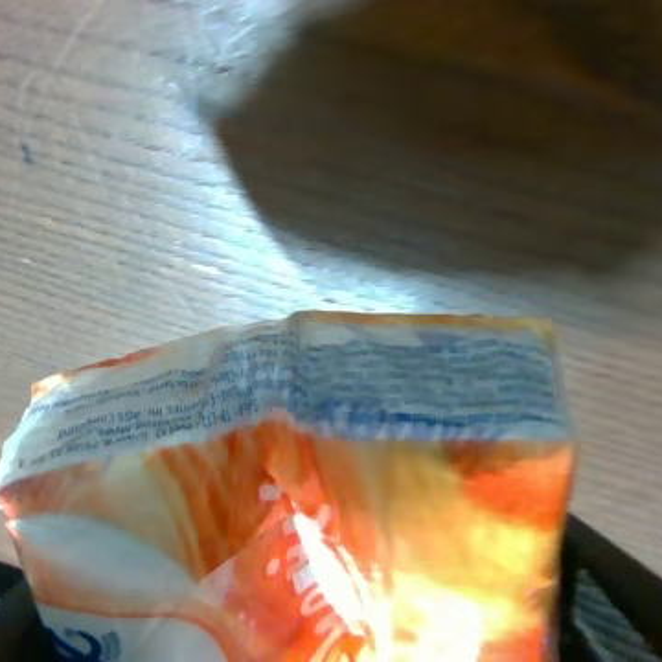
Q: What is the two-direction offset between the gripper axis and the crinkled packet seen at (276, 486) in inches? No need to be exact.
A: Left: 0 inches, up: 1 inch.
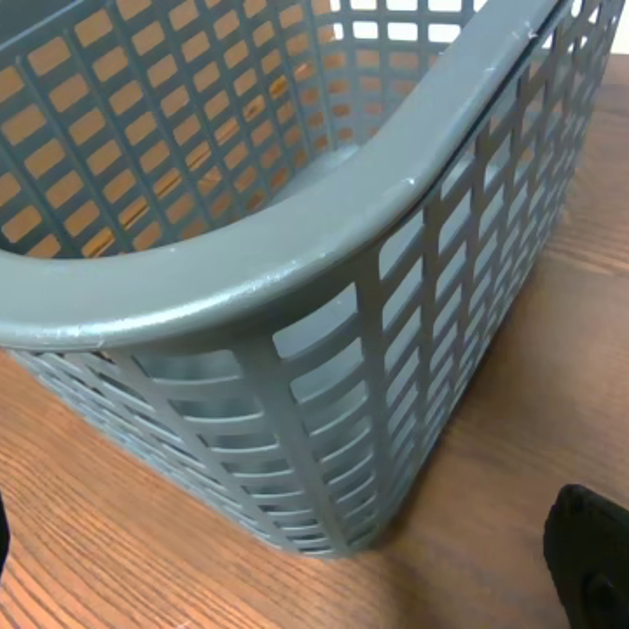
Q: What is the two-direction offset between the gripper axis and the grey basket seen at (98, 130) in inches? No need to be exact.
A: Left: 4 inches, up: 1 inch.
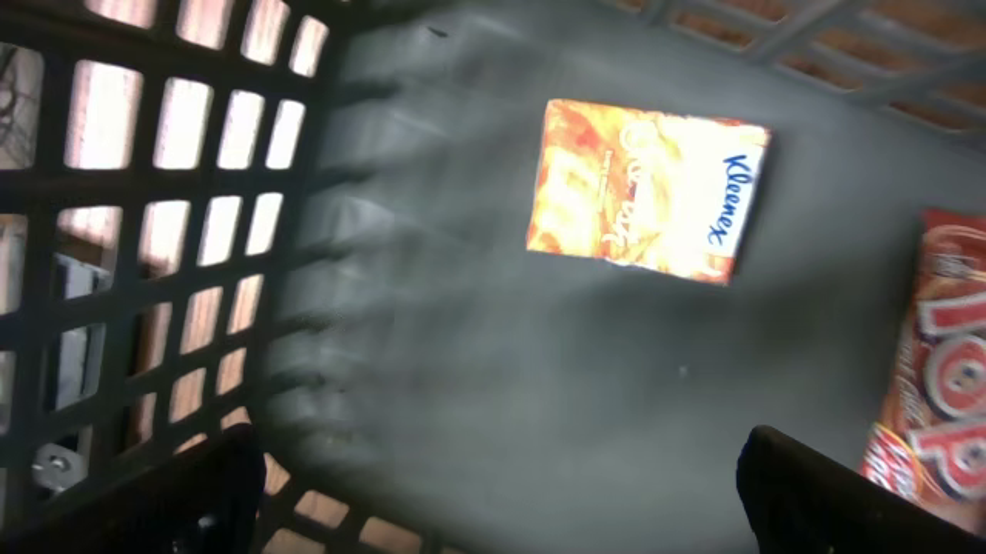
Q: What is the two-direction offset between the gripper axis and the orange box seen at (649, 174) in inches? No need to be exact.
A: Right: 2 inches, up: 1 inch.
